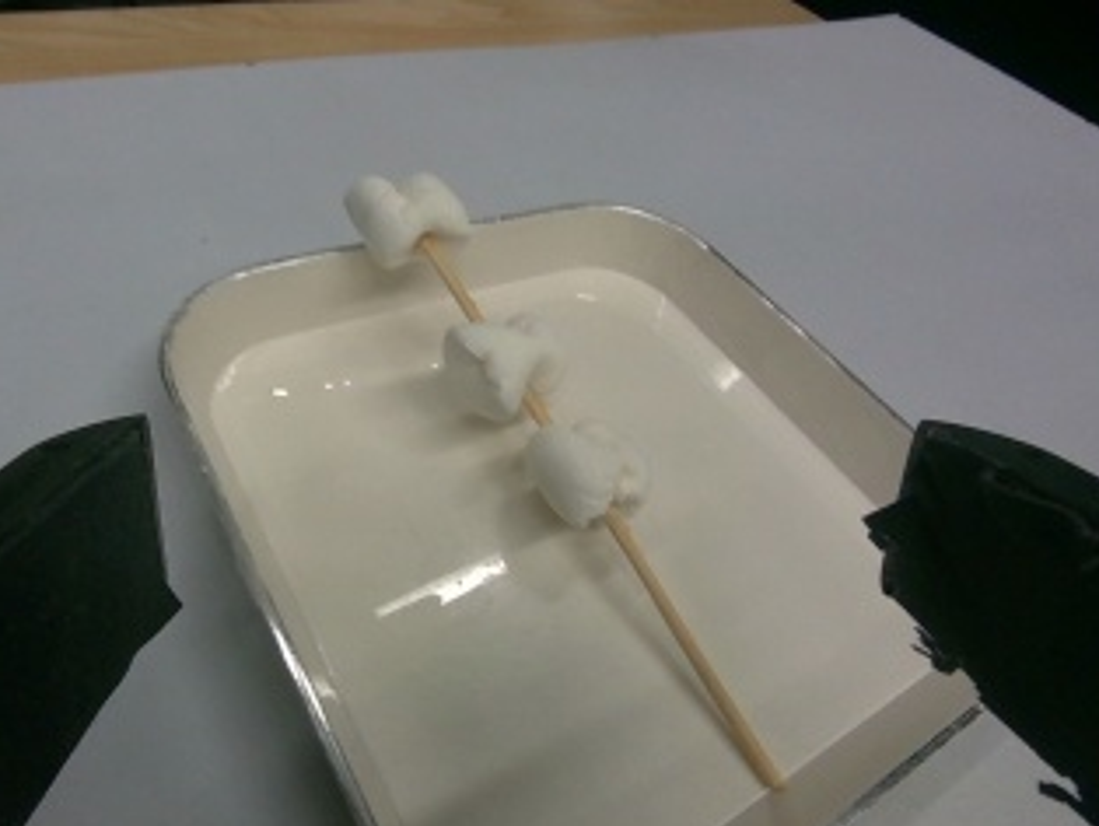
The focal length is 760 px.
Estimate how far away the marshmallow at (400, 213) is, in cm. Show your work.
Real span: about 2.3 cm
Endpoints: (361, 232), (450, 191)
Span in pixels = sqrt((450 - 361)^2 + (232 - 191)^2) = 98 px
Distance from the camera = focal length * real span / span in pixels = 760 * 2.3 / 98 = 17.8 cm
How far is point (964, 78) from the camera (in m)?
0.393
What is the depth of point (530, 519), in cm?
16.3
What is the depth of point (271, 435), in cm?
16.6
